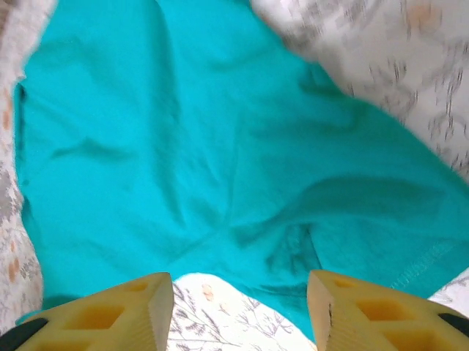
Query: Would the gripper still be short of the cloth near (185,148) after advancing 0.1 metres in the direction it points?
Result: Yes.
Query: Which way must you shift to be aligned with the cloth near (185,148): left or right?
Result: Left.
